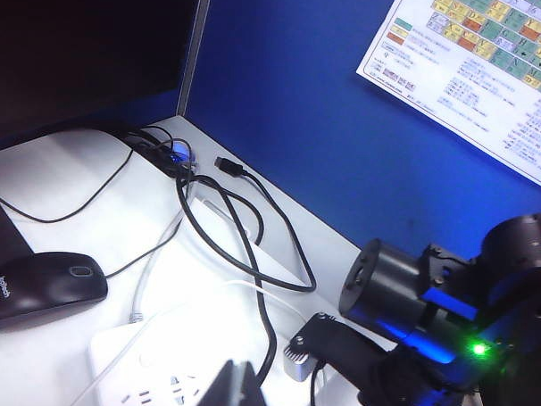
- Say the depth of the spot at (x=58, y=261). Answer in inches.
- About 14.6 in
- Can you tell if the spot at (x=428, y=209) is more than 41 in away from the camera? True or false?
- False
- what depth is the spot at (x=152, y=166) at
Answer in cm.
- About 55.3 cm
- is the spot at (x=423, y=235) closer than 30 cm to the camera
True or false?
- False
